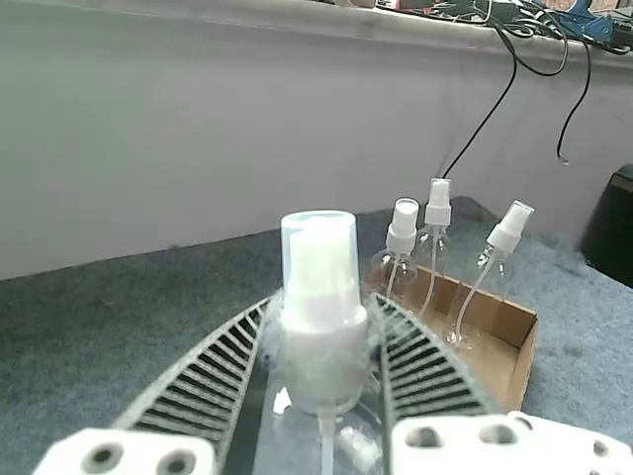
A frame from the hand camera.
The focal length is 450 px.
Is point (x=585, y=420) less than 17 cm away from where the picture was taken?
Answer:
No
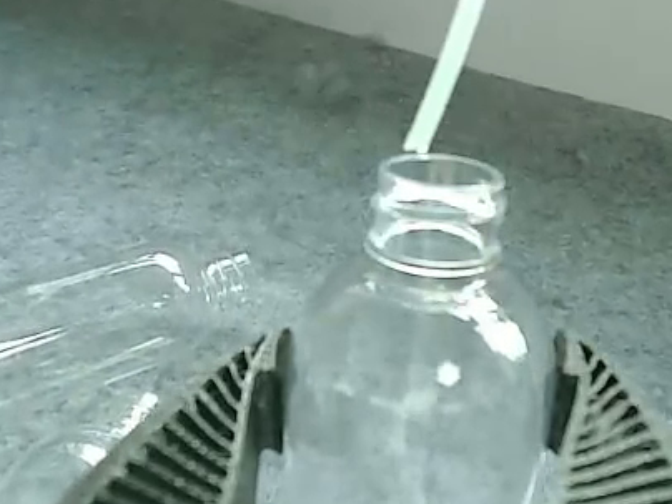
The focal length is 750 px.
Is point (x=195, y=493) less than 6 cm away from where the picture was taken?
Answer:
No
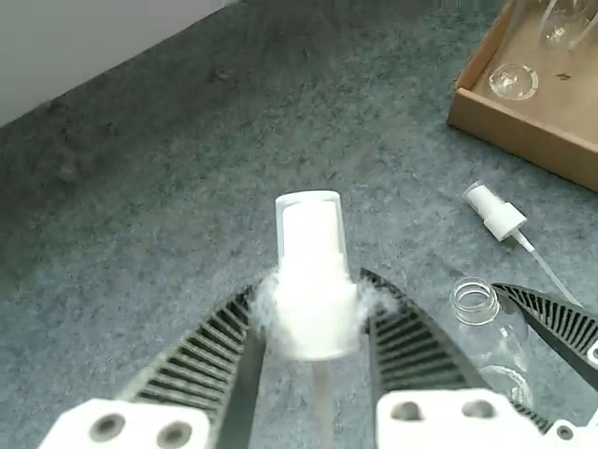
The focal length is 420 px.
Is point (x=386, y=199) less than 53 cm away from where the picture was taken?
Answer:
Yes
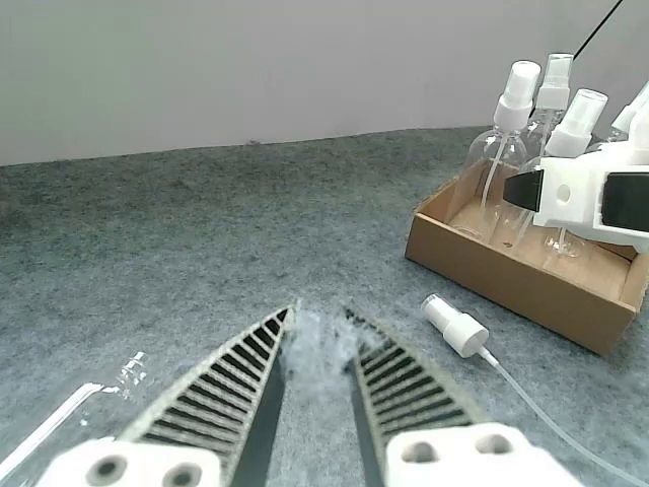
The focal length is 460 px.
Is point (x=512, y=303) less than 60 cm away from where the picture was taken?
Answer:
Yes
